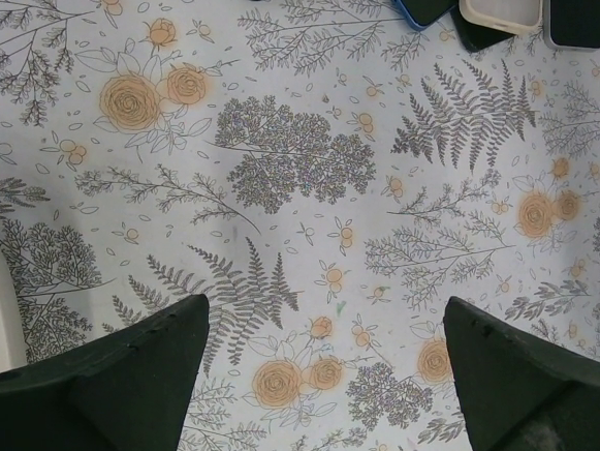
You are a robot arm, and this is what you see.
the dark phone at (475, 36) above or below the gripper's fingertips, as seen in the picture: above
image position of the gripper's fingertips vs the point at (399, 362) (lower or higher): higher
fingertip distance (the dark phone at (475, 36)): 318 mm
